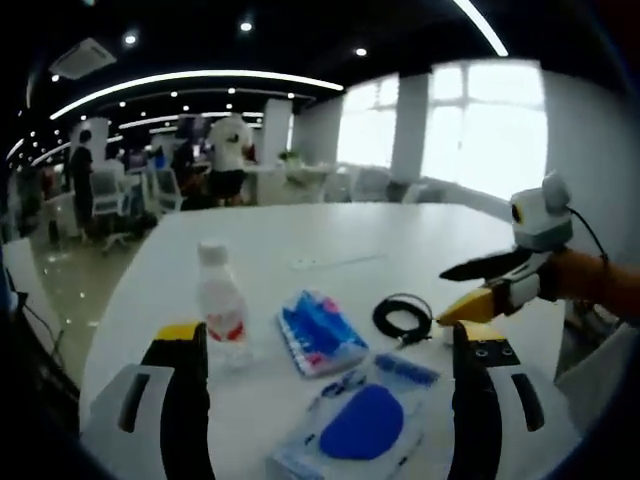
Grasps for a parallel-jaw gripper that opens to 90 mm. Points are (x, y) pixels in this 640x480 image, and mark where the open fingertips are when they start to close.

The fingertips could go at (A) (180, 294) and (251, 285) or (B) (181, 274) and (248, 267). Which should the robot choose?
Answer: B

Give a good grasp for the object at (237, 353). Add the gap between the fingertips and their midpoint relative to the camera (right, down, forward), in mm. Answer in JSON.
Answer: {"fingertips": [[183, 277], [246, 269]], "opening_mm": 66, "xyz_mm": [-111, 38, 183]}

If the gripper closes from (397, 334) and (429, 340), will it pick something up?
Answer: No

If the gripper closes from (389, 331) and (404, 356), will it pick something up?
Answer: No

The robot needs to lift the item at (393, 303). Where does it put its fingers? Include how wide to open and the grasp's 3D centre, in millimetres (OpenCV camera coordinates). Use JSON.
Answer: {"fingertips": [[406, 326], [422, 349]], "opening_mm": 58, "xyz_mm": [140, 168, 300]}

